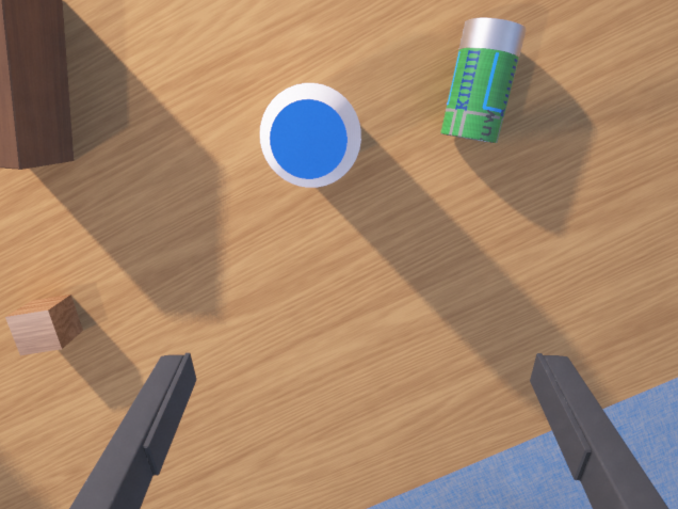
The distance from the camera to the battery located at (483, 79) is 24.6 cm.
Between the block located at (32, 84) and the bottle located at (310, 134), the one that lies farther from the camera is the block.
Between the point at (641, 96) and the point at (323, 462), the one lying at greater depth is the point at (323, 462).
Between the point at (143, 505) and the point at (519, 148), the one that lies farther from the camera is the point at (143, 505).
From the viewpoint of this photo, the point at (475, 268) is 31.0 cm away.
The point at (456, 249) lies at roughly 30.6 cm from the camera.
